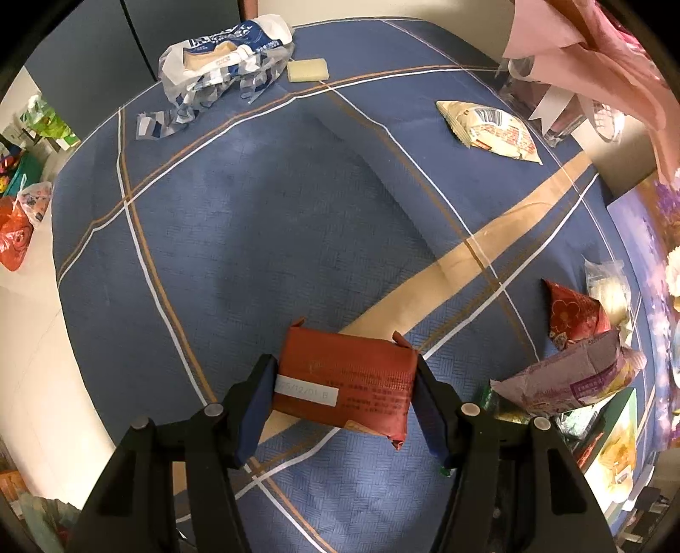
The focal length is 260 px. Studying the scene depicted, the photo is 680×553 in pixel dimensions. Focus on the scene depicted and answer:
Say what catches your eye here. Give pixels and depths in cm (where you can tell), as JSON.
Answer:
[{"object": "blue checked tablecloth", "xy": [255, 221], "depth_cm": 16.3}, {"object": "pink bouquet", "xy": [595, 51]}, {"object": "torn blue-white wrapper", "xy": [221, 55]}, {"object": "pale bar", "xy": [308, 70], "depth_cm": 19.0}, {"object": "orange-red snack packet", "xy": [344, 379], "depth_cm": 10.1}, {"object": "cream-orange packet", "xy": [489, 128], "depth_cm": 17.0}]

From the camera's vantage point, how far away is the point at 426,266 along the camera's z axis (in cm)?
16.6

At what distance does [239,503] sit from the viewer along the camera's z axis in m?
0.12

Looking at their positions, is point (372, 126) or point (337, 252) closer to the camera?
point (337, 252)

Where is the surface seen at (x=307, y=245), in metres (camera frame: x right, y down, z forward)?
(-0.020, -0.029, 0.162)

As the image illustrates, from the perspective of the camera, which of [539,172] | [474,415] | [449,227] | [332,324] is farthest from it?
[539,172]

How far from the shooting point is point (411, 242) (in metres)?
0.17

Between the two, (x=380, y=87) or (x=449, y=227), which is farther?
(x=380, y=87)

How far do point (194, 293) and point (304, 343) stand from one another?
0.298 ft

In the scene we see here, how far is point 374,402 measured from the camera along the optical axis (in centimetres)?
9.7

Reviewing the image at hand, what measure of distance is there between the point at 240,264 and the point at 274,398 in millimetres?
88

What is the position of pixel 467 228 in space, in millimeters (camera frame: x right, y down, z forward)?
(96, -47, 175)

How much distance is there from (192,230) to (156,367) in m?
0.10

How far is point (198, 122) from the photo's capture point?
180 millimetres

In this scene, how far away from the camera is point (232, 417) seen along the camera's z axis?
70 millimetres

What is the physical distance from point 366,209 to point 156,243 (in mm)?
155

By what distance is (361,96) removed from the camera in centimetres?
19.8

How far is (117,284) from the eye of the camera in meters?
0.14
